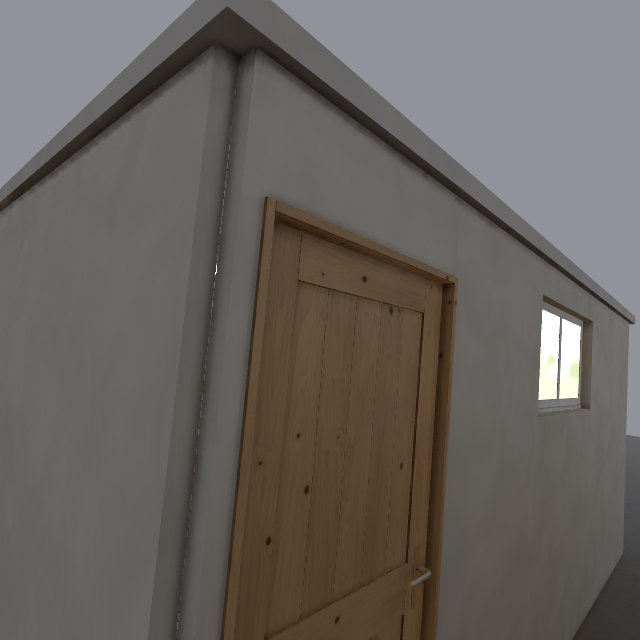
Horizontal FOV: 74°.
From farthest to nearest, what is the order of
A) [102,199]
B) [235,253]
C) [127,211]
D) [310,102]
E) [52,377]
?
[52,377] > [102,199] > [127,211] > [310,102] > [235,253]

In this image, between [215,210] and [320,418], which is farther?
[320,418]

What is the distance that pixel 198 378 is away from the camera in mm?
854

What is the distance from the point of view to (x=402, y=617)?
1375mm

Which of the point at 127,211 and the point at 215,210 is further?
the point at 127,211

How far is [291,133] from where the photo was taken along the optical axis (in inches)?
37.52

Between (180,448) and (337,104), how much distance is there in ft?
2.87

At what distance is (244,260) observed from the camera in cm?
86.1

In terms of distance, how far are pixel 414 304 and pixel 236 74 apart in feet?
2.76

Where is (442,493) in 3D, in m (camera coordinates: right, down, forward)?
(0.422, 0.597, 1.464)

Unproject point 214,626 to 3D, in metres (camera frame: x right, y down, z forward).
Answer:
(-0.202, 0.588, 0.816)

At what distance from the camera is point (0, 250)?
217.6 cm

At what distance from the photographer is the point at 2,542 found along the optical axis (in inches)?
59.44

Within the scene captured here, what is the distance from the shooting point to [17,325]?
1.74 metres

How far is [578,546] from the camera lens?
2.93m

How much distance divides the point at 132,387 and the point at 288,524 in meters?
0.48

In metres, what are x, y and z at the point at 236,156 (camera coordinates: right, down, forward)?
(-0.173, -0.339, 0.882)

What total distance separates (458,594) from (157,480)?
1.33 metres

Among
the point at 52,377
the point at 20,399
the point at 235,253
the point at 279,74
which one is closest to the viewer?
the point at 235,253

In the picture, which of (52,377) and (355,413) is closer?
(355,413)

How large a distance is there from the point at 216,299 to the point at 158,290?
14.8 centimetres

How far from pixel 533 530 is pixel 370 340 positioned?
172.0 centimetres

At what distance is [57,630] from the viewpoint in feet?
3.52
